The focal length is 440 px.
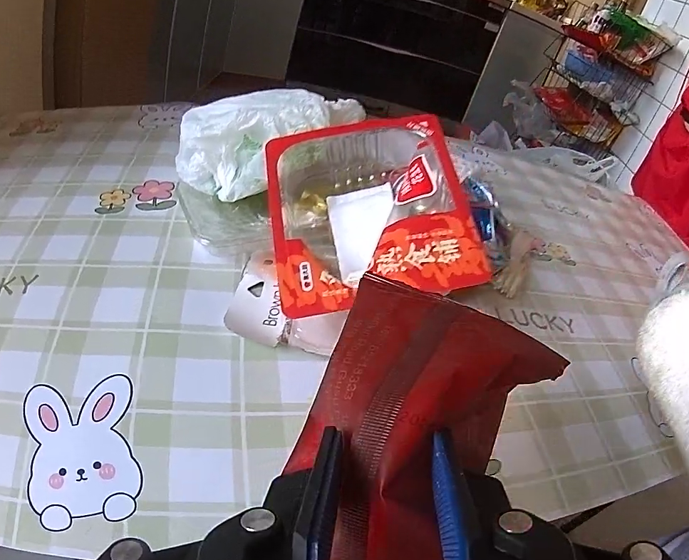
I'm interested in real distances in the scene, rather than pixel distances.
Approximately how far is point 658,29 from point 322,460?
1.84m

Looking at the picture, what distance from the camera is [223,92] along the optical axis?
1.83 metres

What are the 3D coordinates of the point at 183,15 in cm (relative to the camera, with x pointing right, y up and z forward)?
(-55.9, 90.6, 122.0)

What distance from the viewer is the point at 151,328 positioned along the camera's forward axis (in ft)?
0.89

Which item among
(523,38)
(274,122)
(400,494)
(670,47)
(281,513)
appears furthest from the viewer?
(523,38)

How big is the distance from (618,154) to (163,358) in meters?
1.77

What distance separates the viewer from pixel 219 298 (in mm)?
305

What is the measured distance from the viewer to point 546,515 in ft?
0.73

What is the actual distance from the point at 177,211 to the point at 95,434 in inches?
8.63

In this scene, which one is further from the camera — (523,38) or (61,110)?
(523,38)

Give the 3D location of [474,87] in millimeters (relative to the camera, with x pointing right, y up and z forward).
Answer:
(625, 979, 1975)

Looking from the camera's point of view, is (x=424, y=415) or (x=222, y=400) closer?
(x=424, y=415)

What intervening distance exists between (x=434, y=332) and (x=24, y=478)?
22.6 centimetres

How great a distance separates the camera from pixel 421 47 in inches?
73.58

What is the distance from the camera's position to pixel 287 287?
25.7cm

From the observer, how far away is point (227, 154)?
0.34 meters

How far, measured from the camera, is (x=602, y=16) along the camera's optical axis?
124.6cm

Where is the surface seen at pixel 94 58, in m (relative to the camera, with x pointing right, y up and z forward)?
(-0.483, 0.432, 0.661)

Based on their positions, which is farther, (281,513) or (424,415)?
(424,415)

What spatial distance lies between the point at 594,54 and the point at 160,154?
156.1 cm

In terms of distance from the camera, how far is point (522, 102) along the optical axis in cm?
158.3

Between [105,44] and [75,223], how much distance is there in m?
0.59

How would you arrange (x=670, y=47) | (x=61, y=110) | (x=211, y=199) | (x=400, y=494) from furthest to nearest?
(x=670, y=47)
(x=61, y=110)
(x=211, y=199)
(x=400, y=494)
